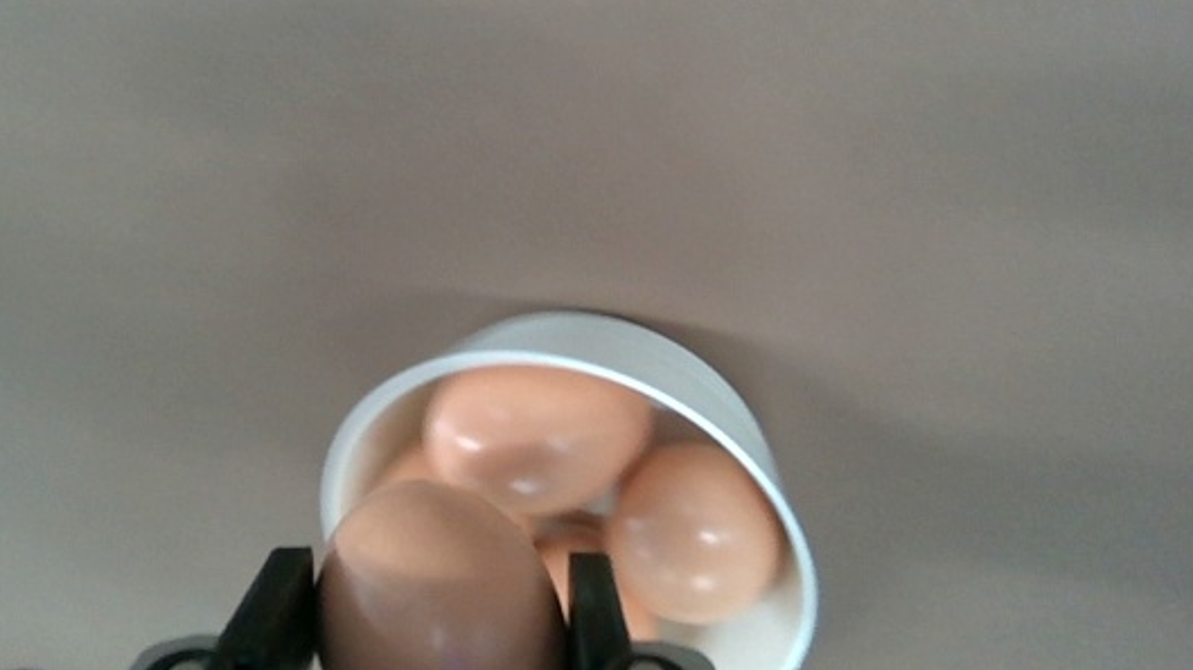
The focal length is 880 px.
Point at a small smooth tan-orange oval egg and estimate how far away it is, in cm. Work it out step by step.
Location: (537, 441)
Edges: (425, 439), (646, 439)
Apparent size = 646 - 425 = 221 px
True size ≈ 5.2 cm
Depth = focal length * true size / apparent size = 880 * 5.2 / 221 = 20.7 cm
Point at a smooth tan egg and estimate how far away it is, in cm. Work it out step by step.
Location: (693, 531)
Edges: (630, 474), (755, 598)
Apparent size = sqrt((755 - 630)^2 + (598 - 474)^2) = 176 px
True size ≈ 4.1 cm
Depth = focal length * true size / apparent size = 880 * 4.1 / 176 = 20.5 cm
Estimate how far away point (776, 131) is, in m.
0.20
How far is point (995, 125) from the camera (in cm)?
18.0
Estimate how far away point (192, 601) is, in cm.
33.3
